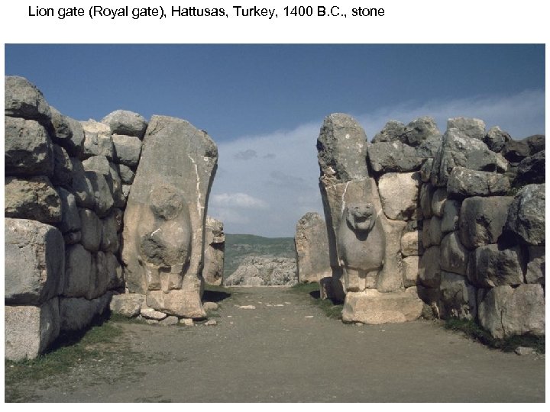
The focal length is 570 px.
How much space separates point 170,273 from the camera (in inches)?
331

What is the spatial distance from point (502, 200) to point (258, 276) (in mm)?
10953

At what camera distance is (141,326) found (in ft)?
25.5

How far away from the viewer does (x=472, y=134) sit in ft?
27.9

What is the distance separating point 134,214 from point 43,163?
3.17 m

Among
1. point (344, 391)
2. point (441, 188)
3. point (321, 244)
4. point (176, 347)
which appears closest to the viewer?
point (344, 391)

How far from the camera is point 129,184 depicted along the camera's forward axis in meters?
8.92

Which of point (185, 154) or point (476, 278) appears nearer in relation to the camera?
point (476, 278)

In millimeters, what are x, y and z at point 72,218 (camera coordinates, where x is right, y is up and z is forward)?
(-2330, -145, 6523)

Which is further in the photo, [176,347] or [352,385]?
[176,347]

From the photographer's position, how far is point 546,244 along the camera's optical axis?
5.55m

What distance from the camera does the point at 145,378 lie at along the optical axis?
16.6 ft

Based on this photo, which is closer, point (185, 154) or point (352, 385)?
point (352, 385)

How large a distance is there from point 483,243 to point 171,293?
436 centimetres

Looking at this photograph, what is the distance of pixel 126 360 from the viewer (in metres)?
5.80

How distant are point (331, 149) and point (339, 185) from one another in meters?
0.65

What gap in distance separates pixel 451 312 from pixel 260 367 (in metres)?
3.16

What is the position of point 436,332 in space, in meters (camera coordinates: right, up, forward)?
(2.05, -1.60, 7.20)

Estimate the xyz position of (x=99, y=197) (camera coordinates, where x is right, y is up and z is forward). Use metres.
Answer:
(-2.38, 0.12, 7.70)

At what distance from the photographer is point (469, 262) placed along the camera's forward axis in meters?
6.99

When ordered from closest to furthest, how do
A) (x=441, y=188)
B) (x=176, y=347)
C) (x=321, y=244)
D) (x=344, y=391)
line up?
(x=344, y=391)
(x=176, y=347)
(x=441, y=188)
(x=321, y=244)

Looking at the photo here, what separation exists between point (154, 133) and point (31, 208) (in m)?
3.73

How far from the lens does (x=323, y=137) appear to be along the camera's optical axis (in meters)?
9.43
